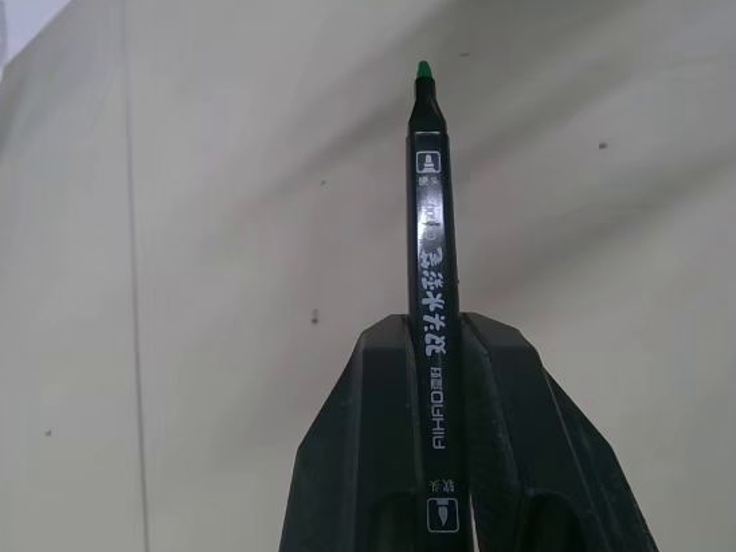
camera range to the spot at pixel 417,262 ... 10 cm
the spot at pixel 129,391 rearward offset from the spot at pixel 419,143 ... 16 cm
the spot at pixel 595,237 distance from lens ... 16 cm
the spot at pixel 431,290 depth value ... 9 cm
the spot at pixel 700,168 distance from viewpoint ... 15 cm
the spot at pixel 152,433 range from camera ... 24 cm
direct distance the spot at pixel 419,143–the spot at pixel 700,168 ... 10 cm
